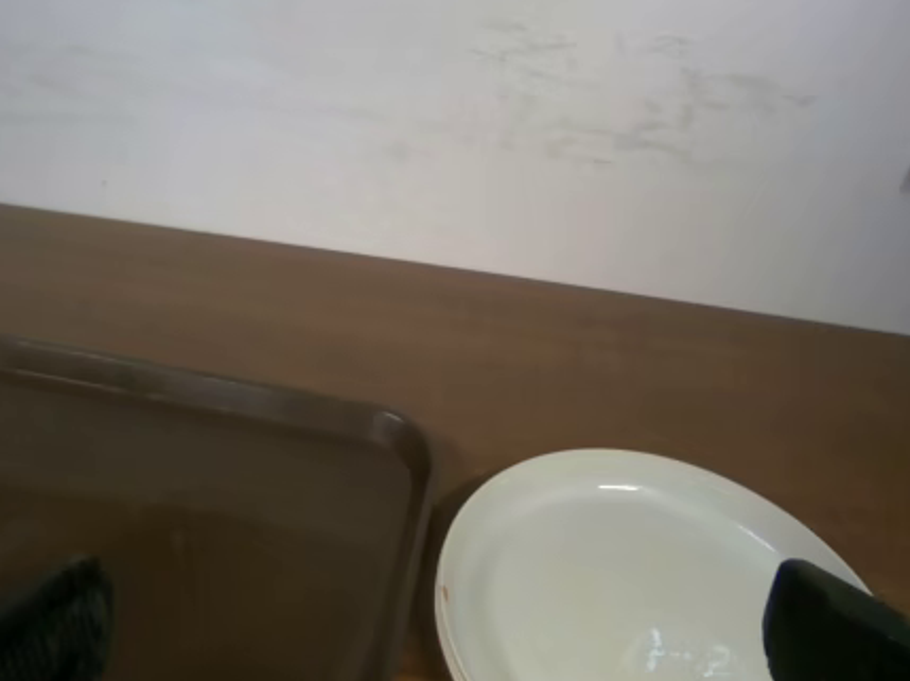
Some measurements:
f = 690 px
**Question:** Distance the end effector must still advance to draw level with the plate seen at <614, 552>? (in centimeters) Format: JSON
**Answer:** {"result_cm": 18.5}

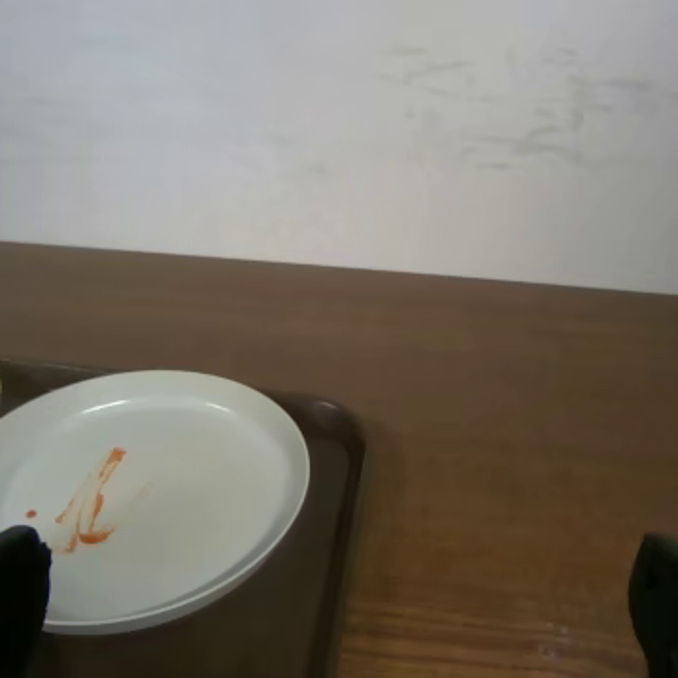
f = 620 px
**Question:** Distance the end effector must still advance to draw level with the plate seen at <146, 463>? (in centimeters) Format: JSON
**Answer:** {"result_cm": 21.9}

